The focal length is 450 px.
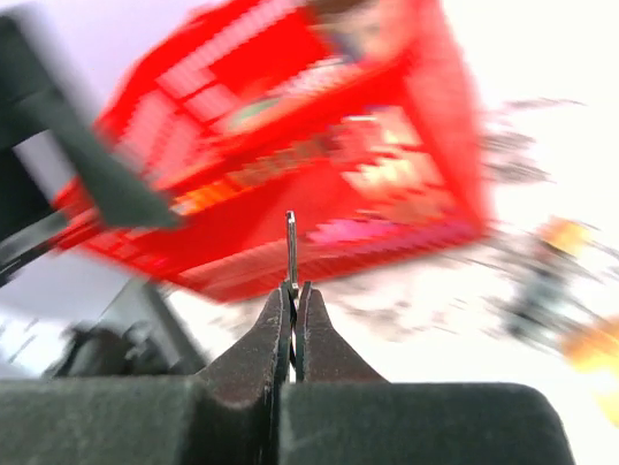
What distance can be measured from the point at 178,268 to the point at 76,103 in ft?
1.071

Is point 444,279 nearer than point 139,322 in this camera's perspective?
Yes

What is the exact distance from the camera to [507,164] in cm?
45.6

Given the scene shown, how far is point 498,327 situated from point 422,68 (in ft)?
0.719

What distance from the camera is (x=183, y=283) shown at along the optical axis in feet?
1.761

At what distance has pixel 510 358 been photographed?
35.6 centimetres

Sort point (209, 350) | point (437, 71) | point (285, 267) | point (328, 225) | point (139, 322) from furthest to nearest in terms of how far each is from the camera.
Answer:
point (139, 322)
point (209, 350)
point (285, 267)
point (328, 225)
point (437, 71)

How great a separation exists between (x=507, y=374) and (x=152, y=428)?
373 mm

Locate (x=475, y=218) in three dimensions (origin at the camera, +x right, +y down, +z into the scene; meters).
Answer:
(0.147, -0.013, 0.395)

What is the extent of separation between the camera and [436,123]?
0.320m

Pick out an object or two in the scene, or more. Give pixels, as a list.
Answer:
- key [290,242]

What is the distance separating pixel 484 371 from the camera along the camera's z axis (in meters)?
0.363

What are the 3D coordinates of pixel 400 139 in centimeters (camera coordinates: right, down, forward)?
(6.4, -6.4, 31.4)

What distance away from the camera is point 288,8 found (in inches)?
21.20

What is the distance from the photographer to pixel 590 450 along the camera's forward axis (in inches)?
11.52

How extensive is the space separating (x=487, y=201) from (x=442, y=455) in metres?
0.446

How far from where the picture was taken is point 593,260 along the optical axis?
35.5 centimetres

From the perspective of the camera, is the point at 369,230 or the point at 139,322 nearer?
the point at 369,230
